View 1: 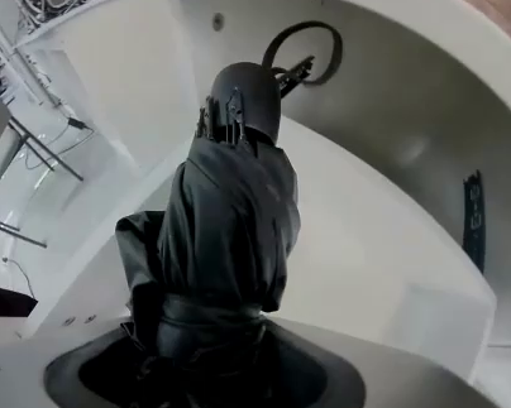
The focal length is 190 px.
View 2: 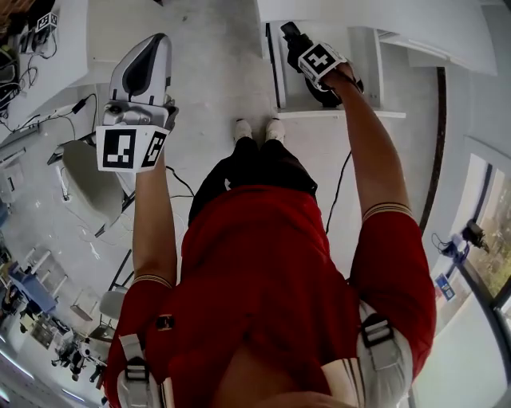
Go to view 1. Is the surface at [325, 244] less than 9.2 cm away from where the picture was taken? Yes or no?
No
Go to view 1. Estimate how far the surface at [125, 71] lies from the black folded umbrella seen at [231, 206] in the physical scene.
Approximately 75.3 cm.
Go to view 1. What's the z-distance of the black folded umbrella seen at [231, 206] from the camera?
7.0 cm or so.
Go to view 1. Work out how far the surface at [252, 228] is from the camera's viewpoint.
Around 7.3 cm.
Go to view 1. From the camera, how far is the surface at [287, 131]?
Around 16.8 cm.
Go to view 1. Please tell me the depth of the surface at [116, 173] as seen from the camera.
About 80.1 cm from the camera.
